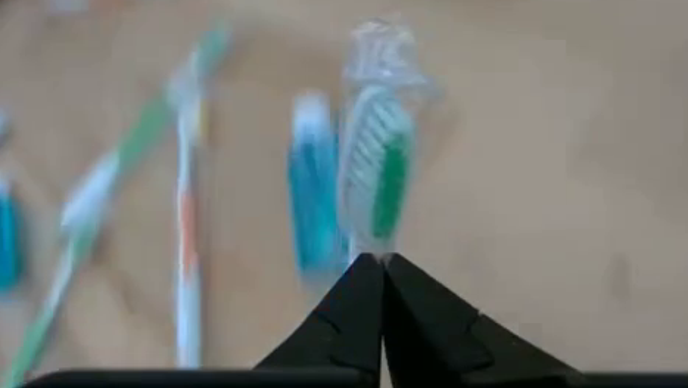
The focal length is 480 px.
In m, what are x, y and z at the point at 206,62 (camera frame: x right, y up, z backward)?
(-0.099, 0.095, -0.339)

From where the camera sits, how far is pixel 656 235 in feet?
0.620

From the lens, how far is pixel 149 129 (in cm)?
33.5

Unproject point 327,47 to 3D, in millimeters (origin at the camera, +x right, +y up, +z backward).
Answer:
(-10, 92, -298)

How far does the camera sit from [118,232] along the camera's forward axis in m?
0.307

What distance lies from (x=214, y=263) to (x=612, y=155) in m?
0.207

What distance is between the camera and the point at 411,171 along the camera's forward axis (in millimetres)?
242

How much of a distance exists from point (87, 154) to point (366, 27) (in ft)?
0.752

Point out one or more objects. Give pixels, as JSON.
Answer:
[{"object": "wrapped toothbrush", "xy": [373, 173]}]

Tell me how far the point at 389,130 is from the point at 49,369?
27.3 centimetres

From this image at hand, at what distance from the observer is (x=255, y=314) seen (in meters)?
0.246

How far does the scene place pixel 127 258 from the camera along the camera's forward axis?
296 mm

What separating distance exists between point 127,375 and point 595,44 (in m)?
0.253

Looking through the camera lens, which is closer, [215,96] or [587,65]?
[587,65]

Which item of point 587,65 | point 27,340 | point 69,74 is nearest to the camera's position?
point 587,65

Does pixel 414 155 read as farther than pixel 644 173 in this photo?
Yes

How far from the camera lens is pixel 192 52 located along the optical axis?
35.1cm

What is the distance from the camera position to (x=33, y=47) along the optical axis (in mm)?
453
